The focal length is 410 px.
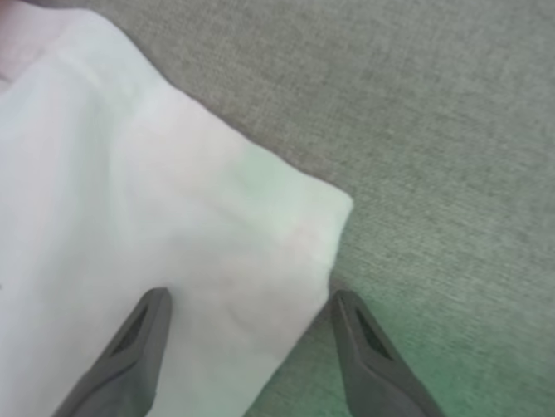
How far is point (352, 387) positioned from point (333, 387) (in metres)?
0.017

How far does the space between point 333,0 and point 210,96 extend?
0.148 feet

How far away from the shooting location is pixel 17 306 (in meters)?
0.092

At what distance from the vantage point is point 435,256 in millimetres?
108

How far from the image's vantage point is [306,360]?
0.101 m

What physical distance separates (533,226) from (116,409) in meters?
0.109

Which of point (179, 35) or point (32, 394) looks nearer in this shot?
point (32, 394)

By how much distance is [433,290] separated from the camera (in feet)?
0.347

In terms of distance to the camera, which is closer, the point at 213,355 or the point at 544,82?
the point at 213,355

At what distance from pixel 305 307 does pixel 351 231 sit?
0.077 ft

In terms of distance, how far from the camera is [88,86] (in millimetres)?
106

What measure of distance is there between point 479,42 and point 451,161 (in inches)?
1.42

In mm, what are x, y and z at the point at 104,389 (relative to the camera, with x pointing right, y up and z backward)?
(-32, -33, -69)

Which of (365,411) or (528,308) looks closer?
(365,411)

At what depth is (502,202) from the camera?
0.112 meters

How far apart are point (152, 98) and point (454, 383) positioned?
0.107 meters

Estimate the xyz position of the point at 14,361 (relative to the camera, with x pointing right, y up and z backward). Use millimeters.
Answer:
(-63, -36, -90)

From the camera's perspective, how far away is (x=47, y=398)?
0.294 feet

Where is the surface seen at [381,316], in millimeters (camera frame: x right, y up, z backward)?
(26, -27, -104)

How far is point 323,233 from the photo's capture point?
0.104m

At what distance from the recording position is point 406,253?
0.108 metres
